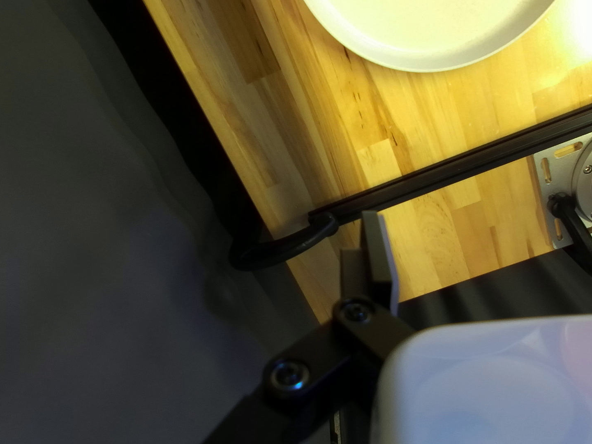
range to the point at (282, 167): 448 mm.
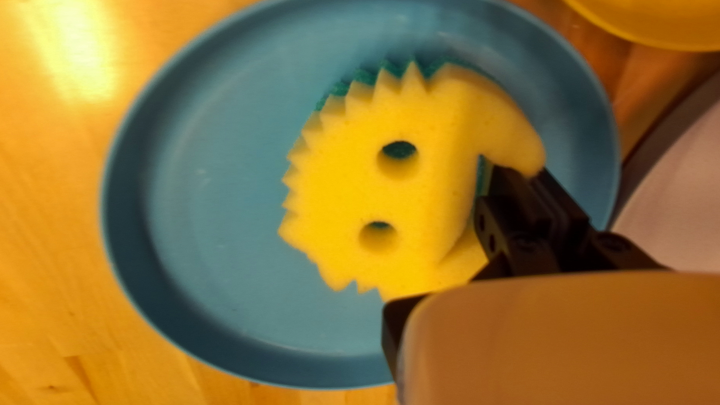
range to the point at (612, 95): 198 mm.
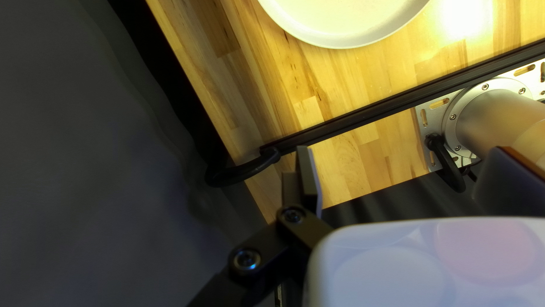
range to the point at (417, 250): 72 mm.
